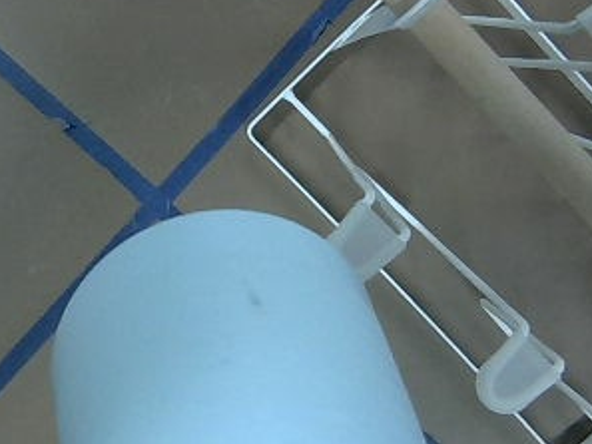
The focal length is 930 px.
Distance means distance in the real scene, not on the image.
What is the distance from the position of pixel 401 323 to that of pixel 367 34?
140mm

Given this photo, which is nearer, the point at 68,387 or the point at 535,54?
the point at 68,387

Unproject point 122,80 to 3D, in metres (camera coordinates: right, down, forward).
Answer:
(-0.083, -0.068, 0.437)

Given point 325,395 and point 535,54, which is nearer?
point 325,395

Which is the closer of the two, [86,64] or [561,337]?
[86,64]

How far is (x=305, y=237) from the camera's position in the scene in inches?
7.61

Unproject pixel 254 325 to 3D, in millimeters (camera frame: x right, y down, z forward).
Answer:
(-7, 18, 164)

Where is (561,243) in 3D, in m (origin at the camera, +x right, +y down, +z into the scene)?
(0.127, 0.010, 0.460)

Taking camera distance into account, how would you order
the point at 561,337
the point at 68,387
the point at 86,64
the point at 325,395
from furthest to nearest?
the point at 561,337 → the point at 86,64 → the point at 68,387 → the point at 325,395

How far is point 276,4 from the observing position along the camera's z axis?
43.7 centimetres

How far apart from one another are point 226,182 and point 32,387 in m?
0.140

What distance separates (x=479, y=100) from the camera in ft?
0.914

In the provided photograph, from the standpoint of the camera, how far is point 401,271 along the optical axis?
45.6 cm

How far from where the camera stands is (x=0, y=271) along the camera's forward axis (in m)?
0.444

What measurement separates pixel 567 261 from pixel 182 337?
33.3 cm

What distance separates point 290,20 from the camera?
43.9 centimetres

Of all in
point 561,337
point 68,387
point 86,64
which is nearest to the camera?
point 68,387

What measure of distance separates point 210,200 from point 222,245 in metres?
0.266

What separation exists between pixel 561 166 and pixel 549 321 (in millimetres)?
201

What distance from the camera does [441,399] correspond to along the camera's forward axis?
46.7 centimetres

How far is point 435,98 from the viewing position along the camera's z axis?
0.447 m

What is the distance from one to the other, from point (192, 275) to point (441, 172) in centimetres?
29.2

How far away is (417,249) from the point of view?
1.494 feet
